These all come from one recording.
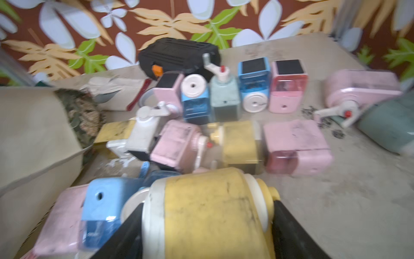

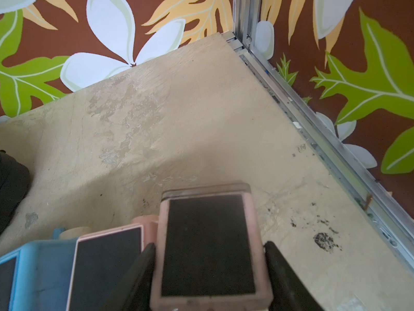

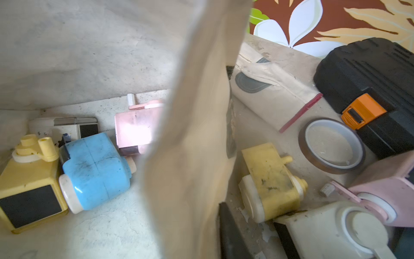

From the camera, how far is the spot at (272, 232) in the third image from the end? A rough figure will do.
0.09 m
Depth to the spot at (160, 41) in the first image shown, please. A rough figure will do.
0.47 m
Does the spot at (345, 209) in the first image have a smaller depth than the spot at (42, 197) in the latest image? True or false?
false
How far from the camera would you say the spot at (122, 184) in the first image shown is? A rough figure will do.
0.19 m
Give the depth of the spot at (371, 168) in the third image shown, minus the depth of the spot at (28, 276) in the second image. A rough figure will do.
0.11 m
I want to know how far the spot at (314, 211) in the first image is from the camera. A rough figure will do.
0.20 m
